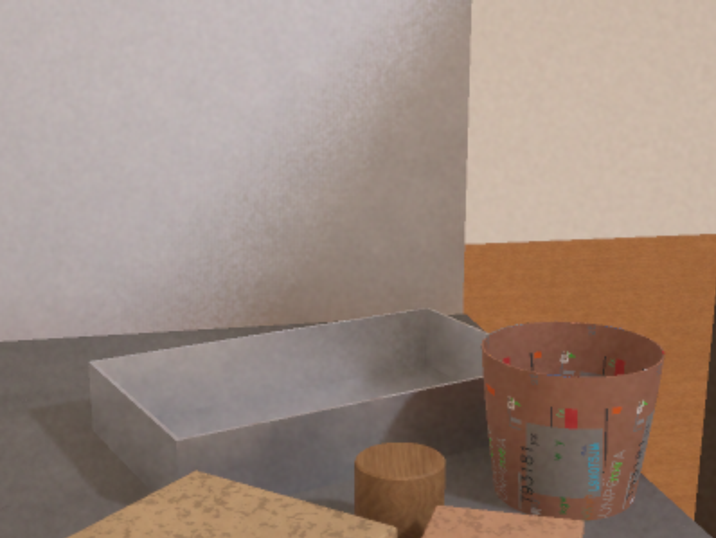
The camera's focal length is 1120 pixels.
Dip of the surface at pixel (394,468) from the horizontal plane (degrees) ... 1
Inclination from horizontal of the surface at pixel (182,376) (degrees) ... 90
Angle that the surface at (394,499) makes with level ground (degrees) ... 90
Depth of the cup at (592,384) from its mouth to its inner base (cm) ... 7.5
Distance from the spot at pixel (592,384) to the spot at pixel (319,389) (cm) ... 24.8
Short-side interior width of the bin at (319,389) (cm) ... 13.2
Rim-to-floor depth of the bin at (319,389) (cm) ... 4.0
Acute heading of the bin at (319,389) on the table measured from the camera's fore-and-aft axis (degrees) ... 60
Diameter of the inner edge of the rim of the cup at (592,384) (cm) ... 9.0
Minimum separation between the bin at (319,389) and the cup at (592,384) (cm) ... 2.6
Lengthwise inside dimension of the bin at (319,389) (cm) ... 22.9
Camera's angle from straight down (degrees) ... 76
